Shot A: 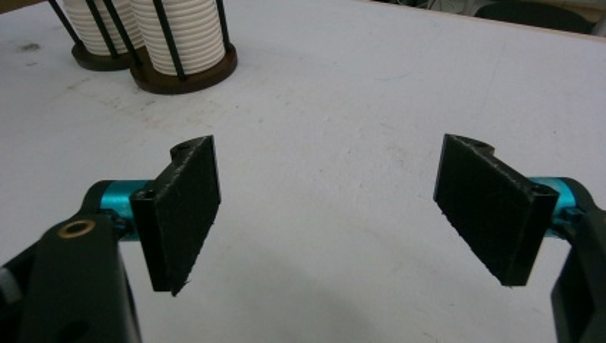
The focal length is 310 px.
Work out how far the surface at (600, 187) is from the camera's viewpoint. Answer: 7.7 inches
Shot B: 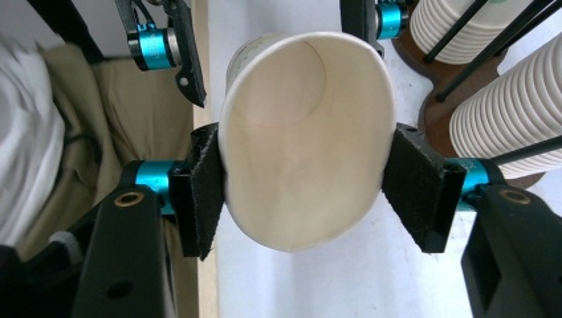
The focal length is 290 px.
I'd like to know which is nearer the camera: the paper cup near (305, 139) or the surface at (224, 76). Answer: the paper cup near (305, 139)
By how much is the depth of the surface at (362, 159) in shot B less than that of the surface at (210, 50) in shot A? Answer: 7.3 inches
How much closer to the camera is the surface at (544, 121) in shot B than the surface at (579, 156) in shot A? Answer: 2.2 inches
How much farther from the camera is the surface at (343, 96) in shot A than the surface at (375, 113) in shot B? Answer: 7.0 inches
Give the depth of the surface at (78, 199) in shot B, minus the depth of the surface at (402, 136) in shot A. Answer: 2.1 inches
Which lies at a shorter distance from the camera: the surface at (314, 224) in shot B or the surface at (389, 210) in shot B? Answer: the surface at (314, 224) in shot B
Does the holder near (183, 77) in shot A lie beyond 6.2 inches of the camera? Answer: yes
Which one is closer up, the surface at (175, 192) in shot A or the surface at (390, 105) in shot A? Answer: the surface at (175, 192) in shot A
